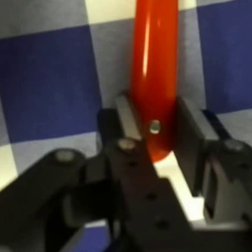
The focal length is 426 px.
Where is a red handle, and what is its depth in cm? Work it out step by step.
Pixel: (157, 32)
Endpoints: (133, 44), (177, 46)
Apparent span = sqrt((177 - 133)^2 + (46 - 44)^2) = 44 px
Actual span: about 1.6 cm
Depth = focal length * actual span / apparent span = 426 * 1.6 / 44 = 15.5 cm
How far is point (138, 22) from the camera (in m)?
0.15
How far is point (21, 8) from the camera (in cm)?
16.3
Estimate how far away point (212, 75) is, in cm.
16.6
